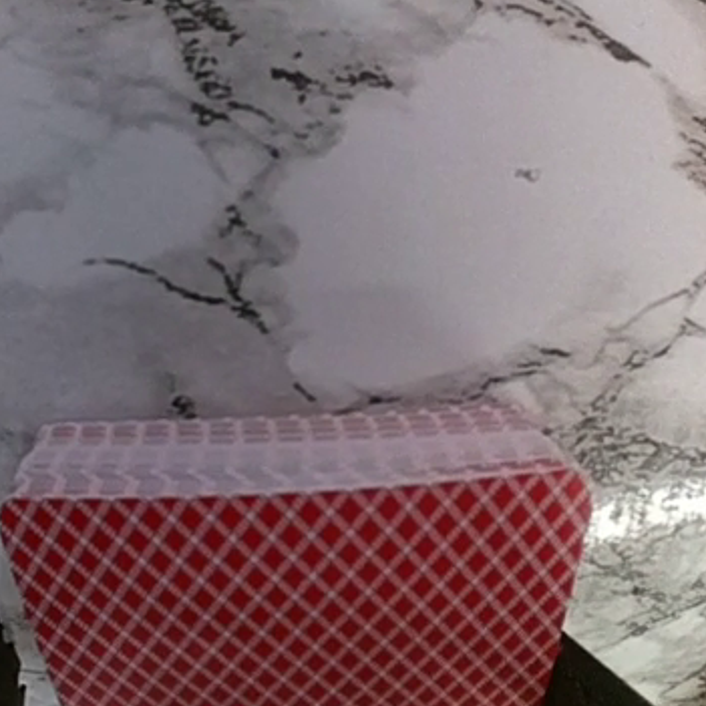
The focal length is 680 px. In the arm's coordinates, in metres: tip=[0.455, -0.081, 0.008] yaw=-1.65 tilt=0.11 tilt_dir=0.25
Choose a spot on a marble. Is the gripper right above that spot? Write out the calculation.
Marble: pixel (202, 121)
Spot straight below the gripper: (262, 668)
Offset right in the picture ~ -0.005 m
Offset up in the picture ~ 0.078 m
Picture right, in the arm's axes = (cos(yaw), sin(yaw)) = (cos(-1.65), sin(-1.65)) = (-0.079, -0.997)
Picture up, in the arm's axes = (-sin(yaw), cos(yaw)) = (0.997, -0.079)
Move = offset right * picture right + offset up * picture up = -0.005 * (-0.079, -0.997) + 0.078 * (0.997, -0.079) = (0.078, -0.001) m
Target = tip + move = (0.455, -0.081) + (0.078, -0.001) = (0.533, -0.082) m
Distance to move = sqrt(0.078**2 + (-0.001)**2) = 0.078 m
Lined up (within 0.02 m)? 0.078 >= 0.02, so no
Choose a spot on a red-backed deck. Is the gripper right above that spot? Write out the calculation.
Red-backed deck: pixel (294, 614)
Spot straight below the gripper: (262, 668)
Offset right in the picture ~ 0.005 m
Offset up in the picture ~ 0.027 m
Picture right, in the arm's axes = (cos(yaw), sin(yaw)) = (cos(-1.65), sin(-1.65)) = (-0.079, -0.997)
Picture up, in the arm's axes = (-sin(yaw), cos(yaw)) = (0.997, -0.079)
Move = offset right * picture right + offset up * picture up = 0.005 * (-0.079, -0.997) + 0.027 * (0.997, -0.079) = (0.027, -0.007) m
Target = tip + move = (0.455, -0.081) + (0.027, -0.007) = (0.482, -0.088) m
Distance to move = sqrt(0.027**2 + (-0.007)**2) = 0.028 m
Lined up (within 0.02 m)? 0.028 >= 0.02, so no
